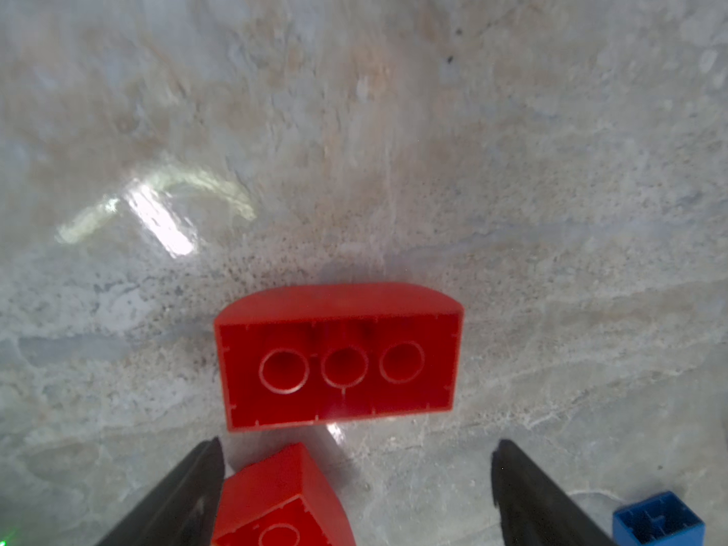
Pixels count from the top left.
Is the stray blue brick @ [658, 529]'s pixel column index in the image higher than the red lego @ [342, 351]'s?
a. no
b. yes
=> b. yes
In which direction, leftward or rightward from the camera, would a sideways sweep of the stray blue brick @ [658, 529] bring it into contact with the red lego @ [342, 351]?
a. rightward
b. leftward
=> b. leftward
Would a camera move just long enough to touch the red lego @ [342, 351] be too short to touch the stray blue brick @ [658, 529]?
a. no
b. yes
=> b. yes
